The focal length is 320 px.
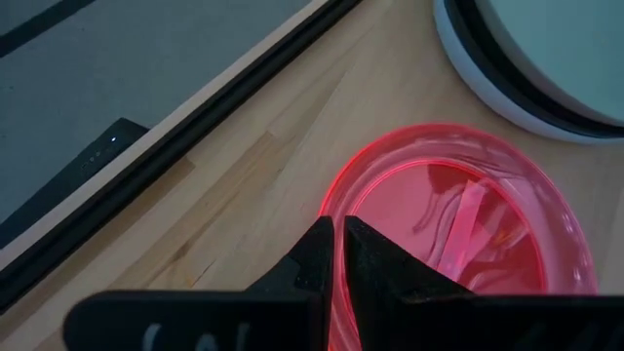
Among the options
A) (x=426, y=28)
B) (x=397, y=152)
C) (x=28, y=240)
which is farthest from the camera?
(x=28, y=240)

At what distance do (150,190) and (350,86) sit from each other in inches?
8.24

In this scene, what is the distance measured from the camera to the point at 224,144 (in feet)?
1.03

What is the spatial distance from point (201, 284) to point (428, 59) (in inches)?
9.95

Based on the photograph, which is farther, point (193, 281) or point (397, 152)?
point (193, 281)

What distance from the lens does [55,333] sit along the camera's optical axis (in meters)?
0.25

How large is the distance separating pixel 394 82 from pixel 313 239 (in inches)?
5.64

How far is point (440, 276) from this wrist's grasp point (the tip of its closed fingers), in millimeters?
47

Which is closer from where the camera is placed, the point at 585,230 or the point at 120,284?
the point at 585,230

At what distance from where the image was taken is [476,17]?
170 millimetres

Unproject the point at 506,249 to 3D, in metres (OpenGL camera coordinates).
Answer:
(0.108, -0.040, -0.176)

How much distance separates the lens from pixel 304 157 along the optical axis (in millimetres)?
171

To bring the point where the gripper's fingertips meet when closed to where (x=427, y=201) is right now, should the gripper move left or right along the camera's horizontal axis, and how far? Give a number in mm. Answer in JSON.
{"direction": "right", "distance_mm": 52}

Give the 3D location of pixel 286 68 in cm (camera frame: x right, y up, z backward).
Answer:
(-3.1, 12.2, -34.9)

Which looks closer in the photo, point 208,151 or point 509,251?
point 509,251

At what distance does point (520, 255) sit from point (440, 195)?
57mm

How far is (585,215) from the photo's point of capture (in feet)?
0.63

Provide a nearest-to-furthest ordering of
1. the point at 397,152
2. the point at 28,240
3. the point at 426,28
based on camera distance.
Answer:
the point at 397,152 < the point at 426,28 < the point at 28,240

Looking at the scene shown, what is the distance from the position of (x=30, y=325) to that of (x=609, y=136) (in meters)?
0.42

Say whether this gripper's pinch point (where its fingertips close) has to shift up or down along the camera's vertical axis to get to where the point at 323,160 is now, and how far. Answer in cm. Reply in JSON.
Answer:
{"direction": "up", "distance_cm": 2.9}

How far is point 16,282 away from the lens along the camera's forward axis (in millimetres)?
242

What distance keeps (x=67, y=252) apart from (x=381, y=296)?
0.29 meters

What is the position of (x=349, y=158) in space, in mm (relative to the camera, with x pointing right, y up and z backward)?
(19, 11, -172)

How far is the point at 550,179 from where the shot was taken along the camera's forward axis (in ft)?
0.62

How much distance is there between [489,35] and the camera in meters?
0.17

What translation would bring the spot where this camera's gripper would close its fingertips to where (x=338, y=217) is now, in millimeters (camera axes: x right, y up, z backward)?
(2, 0, -48)

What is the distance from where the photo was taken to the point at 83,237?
10.33 inches
